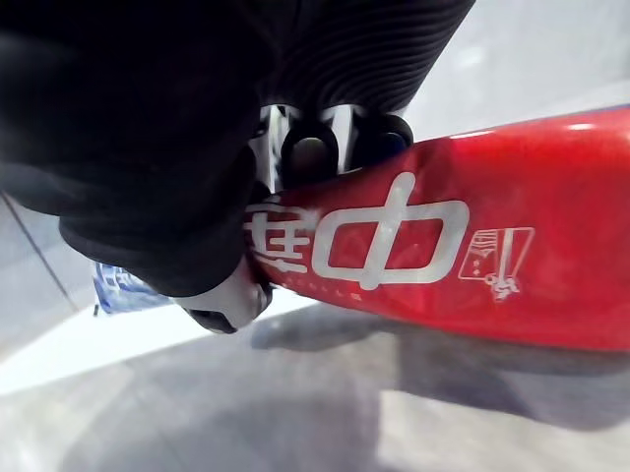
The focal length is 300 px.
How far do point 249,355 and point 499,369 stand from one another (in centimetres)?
8.3

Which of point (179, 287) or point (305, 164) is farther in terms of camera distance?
point (305, 164)

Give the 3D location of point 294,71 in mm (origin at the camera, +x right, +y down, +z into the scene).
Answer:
(-3, -36, 61)

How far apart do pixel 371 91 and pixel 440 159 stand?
0.022 m

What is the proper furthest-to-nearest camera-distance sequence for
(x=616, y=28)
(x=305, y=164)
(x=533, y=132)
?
(x=616, y=28), (x=305, y=164), (x=533, y=132)

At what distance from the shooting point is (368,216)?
0.247 ft

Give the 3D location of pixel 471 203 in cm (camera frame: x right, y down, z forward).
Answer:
(3.6, -0.9, 6.5)

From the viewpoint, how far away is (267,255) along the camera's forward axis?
93 mm

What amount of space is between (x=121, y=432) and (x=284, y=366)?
58 millimetres

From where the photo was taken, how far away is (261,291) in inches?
3.94

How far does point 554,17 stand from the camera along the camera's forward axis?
38.1cm

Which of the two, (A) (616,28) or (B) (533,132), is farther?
(A) (616,28)

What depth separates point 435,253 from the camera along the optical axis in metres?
0.069

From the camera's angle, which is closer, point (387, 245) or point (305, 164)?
point (387, 245)

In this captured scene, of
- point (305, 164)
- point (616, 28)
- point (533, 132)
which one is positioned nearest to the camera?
point (533, 132)

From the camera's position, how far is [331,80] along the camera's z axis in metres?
0.065

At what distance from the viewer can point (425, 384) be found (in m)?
0.074

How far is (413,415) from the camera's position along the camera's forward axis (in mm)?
71

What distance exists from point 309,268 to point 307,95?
4.5 centimetres

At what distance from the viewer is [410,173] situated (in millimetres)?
71

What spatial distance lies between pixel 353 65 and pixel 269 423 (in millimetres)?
92

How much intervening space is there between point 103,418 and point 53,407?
0.037 m

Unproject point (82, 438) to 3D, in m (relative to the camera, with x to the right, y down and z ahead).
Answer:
(-0.077, 0.066, 0.099)
